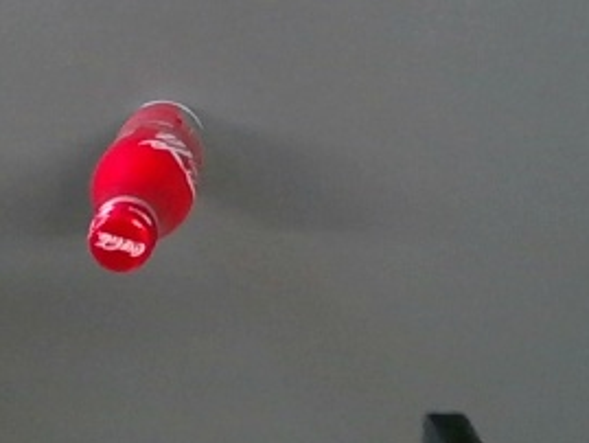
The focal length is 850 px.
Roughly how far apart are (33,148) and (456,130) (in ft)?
0.848

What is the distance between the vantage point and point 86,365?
21.67 inches

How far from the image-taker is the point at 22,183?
0.512 m

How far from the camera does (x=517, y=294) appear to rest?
0.553 metres

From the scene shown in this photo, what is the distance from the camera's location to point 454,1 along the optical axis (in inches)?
19.60

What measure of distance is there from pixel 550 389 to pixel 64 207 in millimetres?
333

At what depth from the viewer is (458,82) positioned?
0.512 meters

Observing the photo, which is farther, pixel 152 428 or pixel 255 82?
pixel 152 428

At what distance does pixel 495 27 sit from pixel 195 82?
0.181 metres

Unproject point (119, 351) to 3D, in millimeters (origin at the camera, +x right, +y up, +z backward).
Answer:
(-114, -84, -549)

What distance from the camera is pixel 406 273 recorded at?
0.544 meters

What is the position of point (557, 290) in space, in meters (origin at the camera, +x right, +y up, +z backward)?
(0.164, -0.042, -0.554)

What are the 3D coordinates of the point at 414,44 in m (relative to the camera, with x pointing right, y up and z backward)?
(0.071, 0.106, -0.504)

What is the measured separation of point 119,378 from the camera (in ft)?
1.819

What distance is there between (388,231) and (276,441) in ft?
0.527

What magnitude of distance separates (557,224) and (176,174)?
0.259 m

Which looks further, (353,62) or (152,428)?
(152,428)

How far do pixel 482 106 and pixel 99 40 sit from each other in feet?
0.768

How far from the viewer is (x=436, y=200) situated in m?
0.532

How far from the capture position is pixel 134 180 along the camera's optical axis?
38.6 cm
